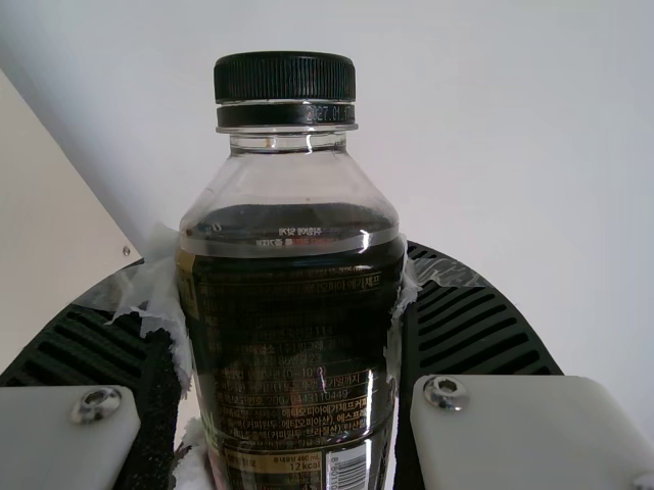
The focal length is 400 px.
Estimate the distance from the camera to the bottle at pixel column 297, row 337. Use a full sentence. The z-distance from the camera to the bottle at pixel column 297, row 337 is 3.6 inches.
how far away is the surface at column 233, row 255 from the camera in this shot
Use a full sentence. The distance from the camera to the surface at column 233, row 255 comes out to 3.5 inches.
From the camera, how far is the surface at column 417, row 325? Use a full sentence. The camera sees the surface at column 417, row 325 at a depth of 3.6 inches.
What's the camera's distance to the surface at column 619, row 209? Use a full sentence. Seen from the camera, the surface at column 619, row 209 lies at a depth of 24.0 inches.
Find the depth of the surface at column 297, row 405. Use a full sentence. From where the picture was taken, the surface at column 297, row 405 is about 3.8 inches away.
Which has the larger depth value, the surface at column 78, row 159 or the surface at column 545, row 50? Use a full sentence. Of the surface at column 78, row 159 and the surface at column 545, row 50, the more distant from the viewpoint is the surface at column 78, row 159.
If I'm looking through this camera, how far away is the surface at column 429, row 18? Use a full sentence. The distance from the camera to the surface at column 429, row 18 is 17.3 inches.
